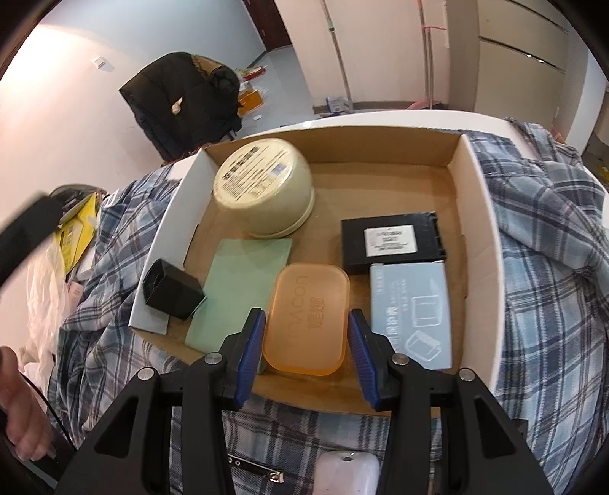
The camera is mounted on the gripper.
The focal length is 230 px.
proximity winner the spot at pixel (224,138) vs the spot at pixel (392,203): the spot at pixel (392,203)
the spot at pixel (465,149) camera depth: 125 millimetres
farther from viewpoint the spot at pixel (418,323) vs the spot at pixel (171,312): the spot at pixel (171,312)
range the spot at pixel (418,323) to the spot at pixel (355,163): 138 millimetres
